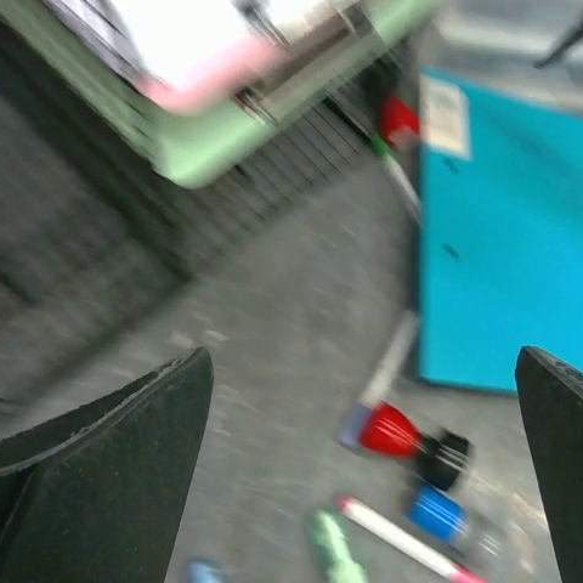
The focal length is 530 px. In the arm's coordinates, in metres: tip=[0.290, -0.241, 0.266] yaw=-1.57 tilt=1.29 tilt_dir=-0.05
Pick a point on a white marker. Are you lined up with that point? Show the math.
White marker: pixel (356, 510)
Going straight down, the gripper lands at: (306, 456)
Offset right in the image ≈ 0.036 m
Offset up in the image ≈ -0.037 m
Image right, in the arm's axes = (cos(yaw), sin(yaw)) = (cos(-1.57), sin(-1.57)) = (0.001, -1.000)
Image up, in the arm's axes = (-sin(yaw), cos(yaw)) = (1.000, 0.001)
Move = offset right × image right + offset up × image up = 0.036 × (0.001, -1.000) + (-0.037) × (1.000, 0.001) = (-0.037, -0.036) m
Target = tip + move = (0.290, -0.241) + (-0.037, -0.036) = (0.253, -0.277) m
Distance to move = √((-0.037)² + (-0.036)²) = 0.052 m
Lined up (within 0.02 m)? 0.052 ≥ 0.02, so no
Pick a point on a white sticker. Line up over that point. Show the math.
White sticker: pixel (442, 97)
Going straight down, the gripper lands at: (306, 456)
Offset right in the image ≈ 0.115 m
Offset up in the image ≈ 0.326 m
Image right, in the arm's axes = (cos(yaw), sin(yaw)) = (cos(-1.57), sin(-1.57)) = (0.001, -1.000)
Image up, in the arm's axes = (-sin(yaw), cos(yaw)) = (1.000, 0.001)
Move = offset right × image right + offset up × image up = 0.115 × (0.001, -1.000) + 0.326 × (1.000, 0.001) = (0.326, -0.115) m
Target = tip + move = (0.290, -0.241) + (0.326, -0.115) = (0.616, -0.356) m
Distance to move = √(0.326² + (-0.115)²) = 0.346 m
Lined up before moving (within 0.02 m)? 0.346 ≥ 0.02, so no
